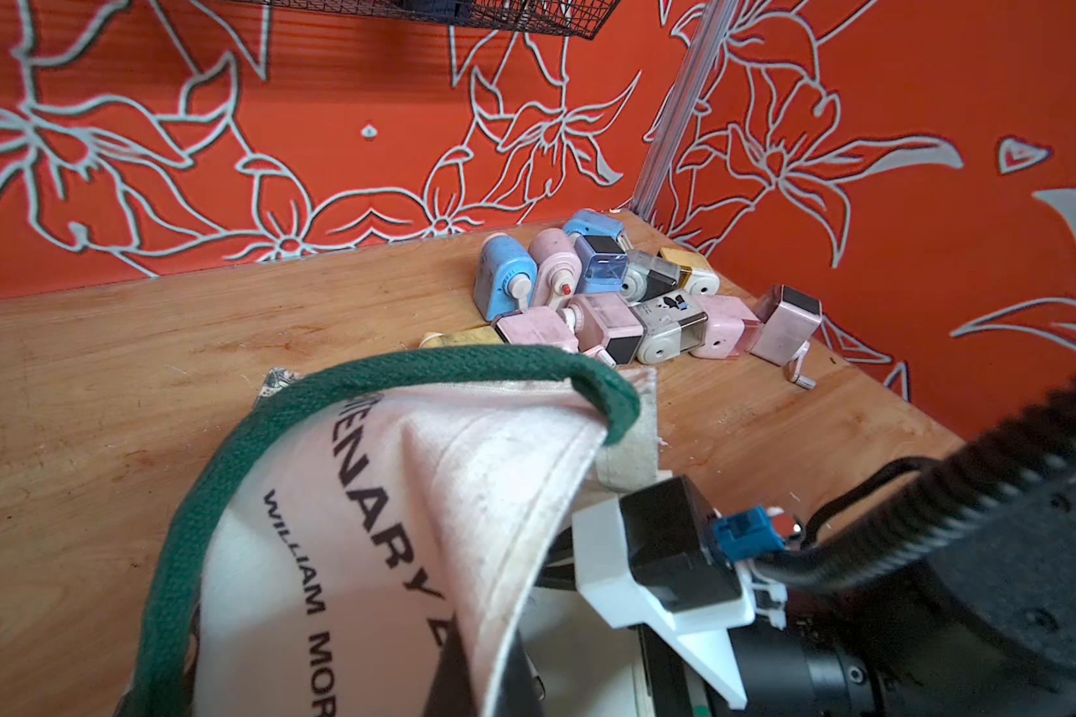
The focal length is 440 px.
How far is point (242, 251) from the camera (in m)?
0.553
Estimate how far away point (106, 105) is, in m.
0.414
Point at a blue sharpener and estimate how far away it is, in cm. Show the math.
Position in the image: (509, 268)
Endpoints: (476, 274), (533, 285)
Apparent size = √((533 - 476)² + (285 - 274)²) = 58 px
True size ≈ 7.1 cm
Distance = focal length × true size / apparent size = 440 × 7.1 / 58 = 53.9 cm
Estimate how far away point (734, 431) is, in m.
0.468
